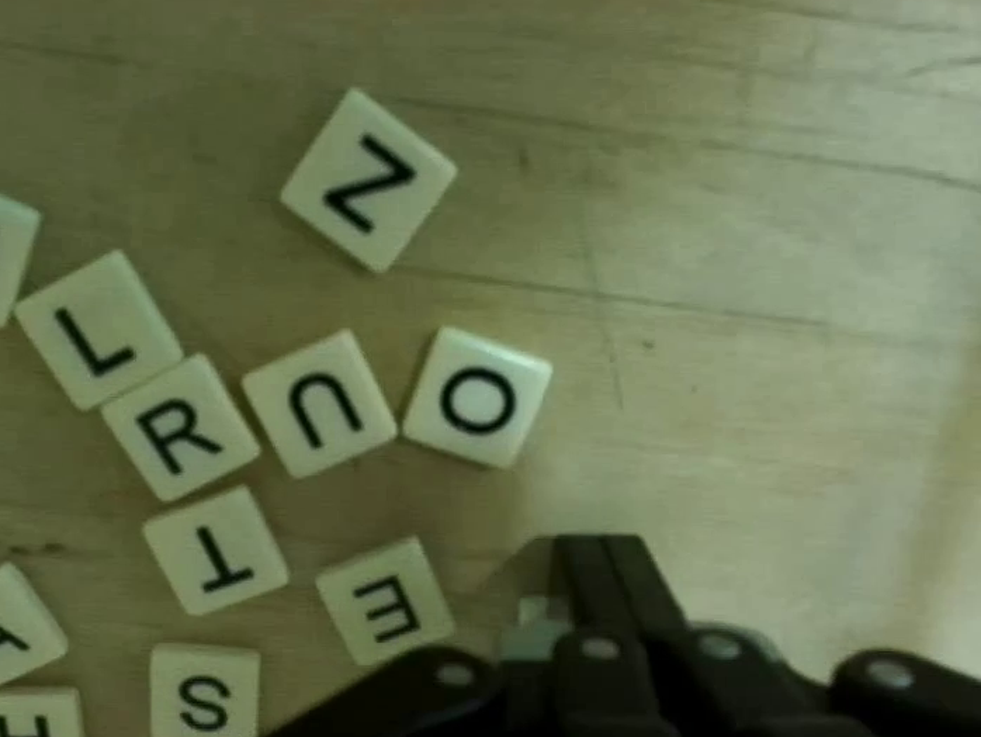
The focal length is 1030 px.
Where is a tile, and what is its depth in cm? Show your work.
Position in the image: (364, 189)
Edge pixels: (314, 142), (422, 223)
Size in the image = sqrt((422 - 314)**2 + (223 - 142)**2) = 135 px
Actual size ~ 1.9 cm
Distance = focal length * actual size / size in the image = 1030 * 1.9 / 135 = 14.5 cm
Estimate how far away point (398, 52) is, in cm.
14.3
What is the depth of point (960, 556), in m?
0.175
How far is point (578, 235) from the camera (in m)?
0.153
